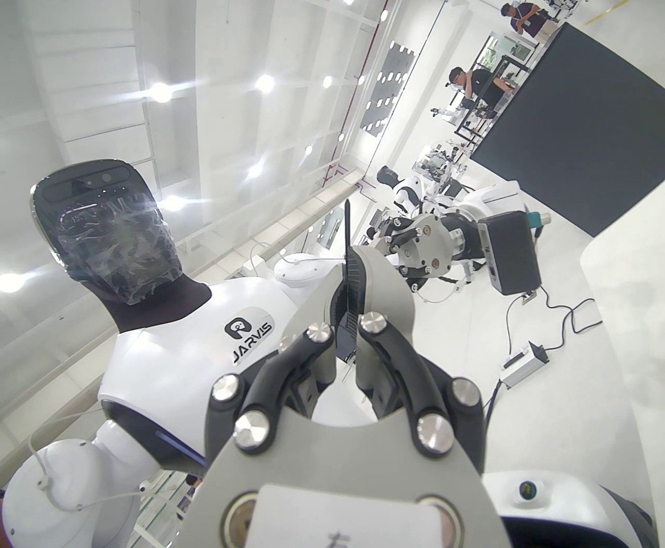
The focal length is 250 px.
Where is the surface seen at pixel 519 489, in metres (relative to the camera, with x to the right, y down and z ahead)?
(0.473, 0.624, 0.622)

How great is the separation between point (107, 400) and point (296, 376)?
404mm

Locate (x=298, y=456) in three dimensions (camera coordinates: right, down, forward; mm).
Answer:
(-11, 48, 58)

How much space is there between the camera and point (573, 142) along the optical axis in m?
1.192

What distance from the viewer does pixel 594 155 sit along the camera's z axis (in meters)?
1.170

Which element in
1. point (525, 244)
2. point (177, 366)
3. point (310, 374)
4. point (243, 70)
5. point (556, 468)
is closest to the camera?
point (310, 374)

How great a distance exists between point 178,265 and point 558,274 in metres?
2.080

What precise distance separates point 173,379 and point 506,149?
1.721m

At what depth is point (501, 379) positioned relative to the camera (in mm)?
1375

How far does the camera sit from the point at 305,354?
0.081 meters

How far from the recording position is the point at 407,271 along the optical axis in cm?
27.4

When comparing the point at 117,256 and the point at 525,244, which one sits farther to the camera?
the point at 117,256

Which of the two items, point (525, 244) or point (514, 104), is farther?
point (514, 104)

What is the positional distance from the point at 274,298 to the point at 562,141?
159.1cm

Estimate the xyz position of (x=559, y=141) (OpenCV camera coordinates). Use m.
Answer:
(1.088, -0.601, 1.221)

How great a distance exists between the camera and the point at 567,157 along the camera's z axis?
1231mm

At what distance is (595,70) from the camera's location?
102.7 centimetres

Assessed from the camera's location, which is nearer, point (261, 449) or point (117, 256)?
point (261, 449)

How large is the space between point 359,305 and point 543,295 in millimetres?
2010

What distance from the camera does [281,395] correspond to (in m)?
0.070

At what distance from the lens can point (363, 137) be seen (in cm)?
647.1

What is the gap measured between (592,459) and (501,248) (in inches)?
46.11

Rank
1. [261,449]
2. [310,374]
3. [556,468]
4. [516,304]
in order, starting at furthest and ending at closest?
[516,304]
[556,468]
[310,374]
[261,449]
